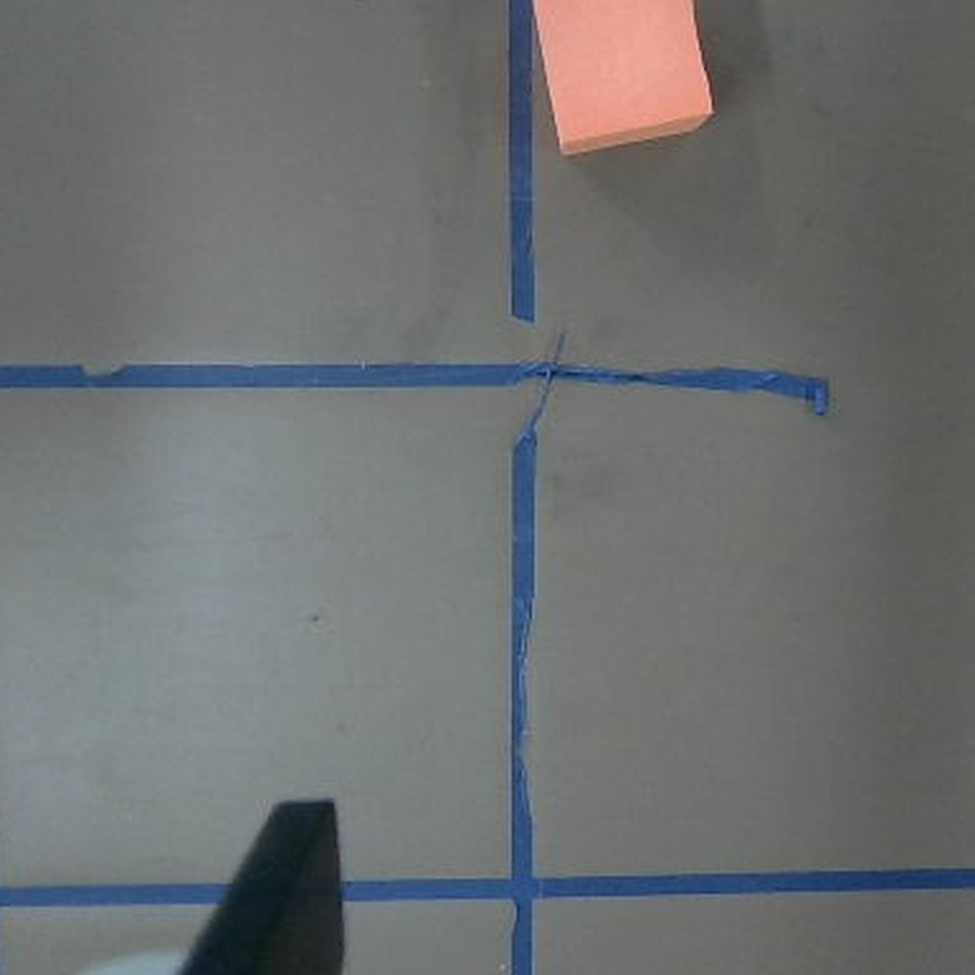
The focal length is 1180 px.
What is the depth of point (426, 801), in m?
0.536
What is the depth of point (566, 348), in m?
0.516
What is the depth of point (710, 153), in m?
0.510
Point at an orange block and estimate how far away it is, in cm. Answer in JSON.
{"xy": [616, 29], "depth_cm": 45.0}
